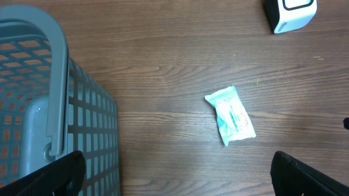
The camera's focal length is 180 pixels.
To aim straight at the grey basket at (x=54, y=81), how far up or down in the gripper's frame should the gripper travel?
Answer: Up by 9 mm.
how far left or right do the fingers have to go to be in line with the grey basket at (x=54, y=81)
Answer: Left by 121 mm.
